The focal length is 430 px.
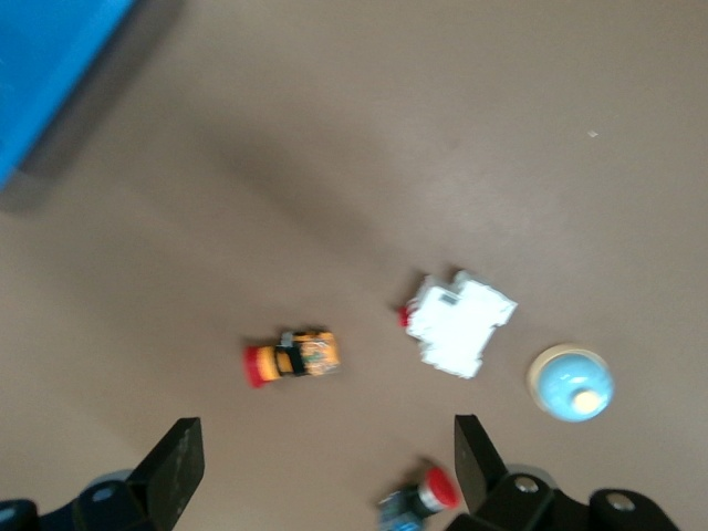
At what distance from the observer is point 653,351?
372 millimetres

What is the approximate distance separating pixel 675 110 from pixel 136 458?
57.3 centimetres

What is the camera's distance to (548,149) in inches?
13.23

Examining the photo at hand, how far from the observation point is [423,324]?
34.2 cm

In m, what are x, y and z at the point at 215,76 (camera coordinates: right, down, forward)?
(-0.111, -0.150, 0.336)

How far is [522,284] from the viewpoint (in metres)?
0.364

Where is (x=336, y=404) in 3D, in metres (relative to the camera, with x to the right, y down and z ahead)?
(-0.018, 0.129, 0.402)

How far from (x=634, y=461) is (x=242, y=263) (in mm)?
407

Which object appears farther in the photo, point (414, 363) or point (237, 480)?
point (237, 480)

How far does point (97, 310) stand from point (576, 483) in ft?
1.582

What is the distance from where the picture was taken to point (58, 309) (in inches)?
15.49

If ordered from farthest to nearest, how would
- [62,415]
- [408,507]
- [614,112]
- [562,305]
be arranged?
[62,415] → [408,507] → [562,305] → [614,112]

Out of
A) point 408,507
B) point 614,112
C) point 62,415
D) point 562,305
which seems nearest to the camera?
point 614,112

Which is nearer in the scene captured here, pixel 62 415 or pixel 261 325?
pixel 261 325

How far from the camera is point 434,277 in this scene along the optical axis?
1.202 ft

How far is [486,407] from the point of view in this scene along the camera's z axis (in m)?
0.395

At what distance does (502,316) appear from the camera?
33.7cm

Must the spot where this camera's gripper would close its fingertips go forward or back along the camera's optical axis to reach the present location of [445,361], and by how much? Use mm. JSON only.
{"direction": "forward", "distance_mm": 185}

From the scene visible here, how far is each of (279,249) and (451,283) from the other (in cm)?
15.0

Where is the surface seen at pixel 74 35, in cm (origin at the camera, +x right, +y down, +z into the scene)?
(-22.0, -18.1, 33.1)

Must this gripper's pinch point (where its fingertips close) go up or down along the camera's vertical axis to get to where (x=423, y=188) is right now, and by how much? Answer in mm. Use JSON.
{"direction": "up", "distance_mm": 124}

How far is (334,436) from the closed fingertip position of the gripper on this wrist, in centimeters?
26.8

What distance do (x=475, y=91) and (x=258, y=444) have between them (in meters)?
0.373

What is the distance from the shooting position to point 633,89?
321mm

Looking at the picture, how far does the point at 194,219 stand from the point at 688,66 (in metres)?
0.404

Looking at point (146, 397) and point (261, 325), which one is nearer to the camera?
point (261, 325)

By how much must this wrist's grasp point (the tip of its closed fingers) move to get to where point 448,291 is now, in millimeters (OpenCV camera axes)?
(83, -41, 173)
